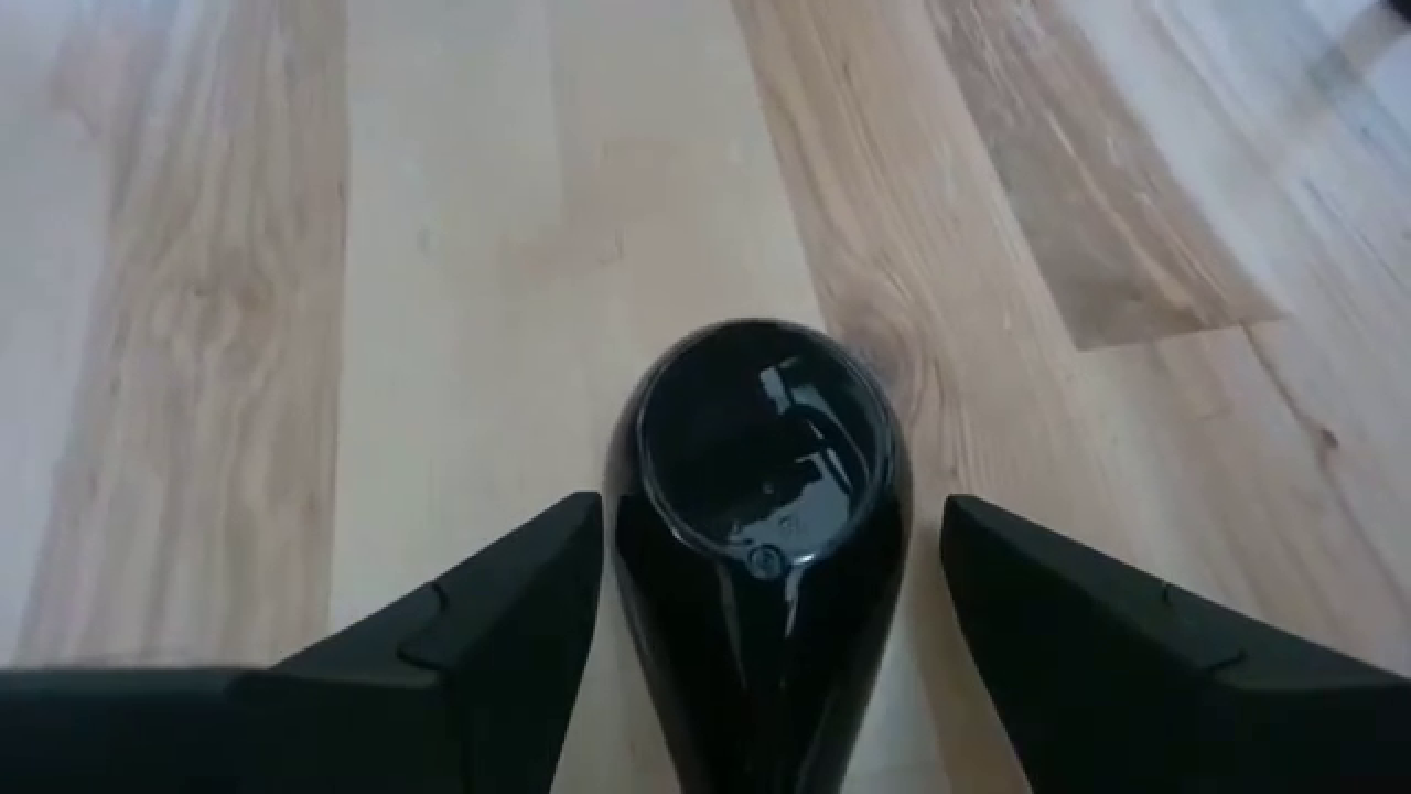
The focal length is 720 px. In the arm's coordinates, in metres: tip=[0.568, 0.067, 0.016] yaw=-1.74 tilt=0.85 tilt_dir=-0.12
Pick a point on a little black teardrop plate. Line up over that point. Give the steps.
Little black teardrop plate: pixel (761, 497)
Going straight down, the gripper lands at: (775, 519)
Error right in the picture ≈ -0.002 m
Error up in the picture ≈ -0.001 m
Picture right, in the arm's axes = (cos(yaw), sin(yaw)) = (cos(-1.74), sin(-1.74)) = (-0.168, -0.986)
Picture up, in the arm's axes = (-sin(yaw), cos(yaw)) = (0.986, -0.168)
Move = error right * picture right + error up * picture up = -0.002 * (-0.168, -0.986) + (-0.001) * (0.986, -0.168) = (-0.001, 0.002) m
Goal = tip + move = (0.568, 0.067) + (-0.001, 0.002) = (0.567, 0.069) m
Distance to move = sqrt((-0.001)^2 + 0.002^2) = 0.002 m
Lined up already (within 0.02 m)? 0.002 < 0.02, so yes
